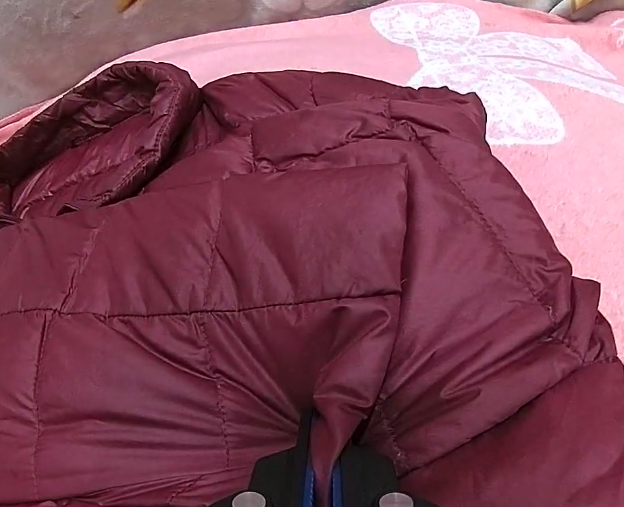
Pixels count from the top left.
the maroon puffer jacket @ (130, 339) distance from viewpoint ... 11.8 centimetres
the surface at (215, 90) distance from viewpoint ... 25.2 centimetres
the surface at (539, 326) distance from viewpoint ... 10.1 centimetres
the surface at (250, 412) distance from viewpoint ... 10.7 centimetres
the surface at (401, 253) distance from viewpoint ... 11.5 centimetres
